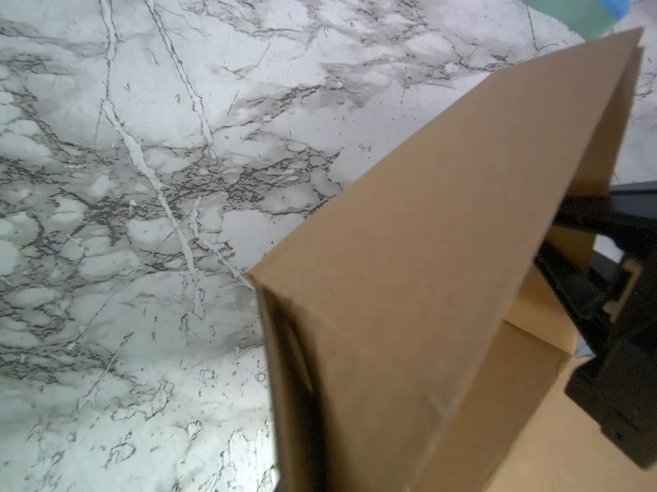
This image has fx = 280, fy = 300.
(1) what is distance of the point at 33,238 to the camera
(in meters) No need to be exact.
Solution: Close to 0.17 m.
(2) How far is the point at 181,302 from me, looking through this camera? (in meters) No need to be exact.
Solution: Approximately 0.17 m.
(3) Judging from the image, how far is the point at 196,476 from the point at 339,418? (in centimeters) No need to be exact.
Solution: Close to 15 cm.
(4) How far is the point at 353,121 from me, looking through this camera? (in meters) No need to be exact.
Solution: 0.22 m from the camera.
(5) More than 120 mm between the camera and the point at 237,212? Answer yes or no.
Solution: Yes
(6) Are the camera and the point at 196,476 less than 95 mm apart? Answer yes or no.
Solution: No
